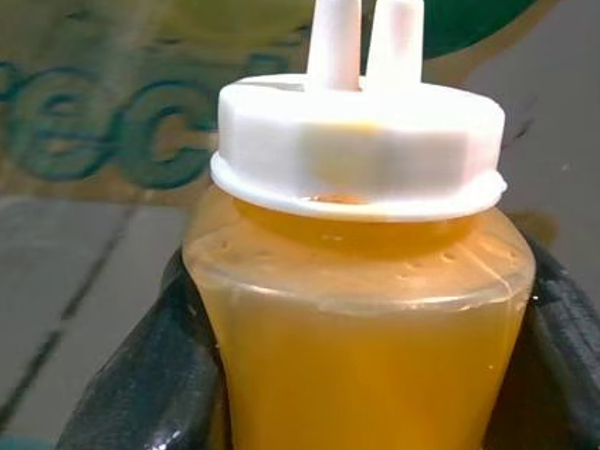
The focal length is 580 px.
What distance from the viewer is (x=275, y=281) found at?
61 mm

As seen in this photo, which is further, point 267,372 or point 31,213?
point 31,213

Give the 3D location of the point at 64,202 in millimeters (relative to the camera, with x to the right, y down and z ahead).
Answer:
(-62, -6, 151)

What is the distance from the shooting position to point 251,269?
0.06m

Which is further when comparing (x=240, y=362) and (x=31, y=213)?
(x=31, y=213)

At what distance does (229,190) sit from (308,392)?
0.02 m

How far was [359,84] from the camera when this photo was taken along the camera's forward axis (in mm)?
69

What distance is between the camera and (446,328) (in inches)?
2.37

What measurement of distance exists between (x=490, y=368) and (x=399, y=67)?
37 mm

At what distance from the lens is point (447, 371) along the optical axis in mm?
62

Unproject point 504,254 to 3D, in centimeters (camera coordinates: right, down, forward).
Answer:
(2.4, 0.4, 6.8)

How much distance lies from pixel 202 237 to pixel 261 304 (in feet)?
0.04

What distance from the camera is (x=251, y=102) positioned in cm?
6.2

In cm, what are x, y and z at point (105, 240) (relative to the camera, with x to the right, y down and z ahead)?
(-5.3, 0.4, 15.6)

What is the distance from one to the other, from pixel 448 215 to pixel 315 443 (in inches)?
1.18

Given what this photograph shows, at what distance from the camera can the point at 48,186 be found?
148 millimetres

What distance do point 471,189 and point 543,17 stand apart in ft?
0.32

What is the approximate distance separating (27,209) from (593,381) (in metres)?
0.14

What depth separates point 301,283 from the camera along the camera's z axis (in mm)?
60

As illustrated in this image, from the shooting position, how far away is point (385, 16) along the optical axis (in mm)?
65

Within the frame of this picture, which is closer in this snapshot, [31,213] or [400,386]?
[400,386]
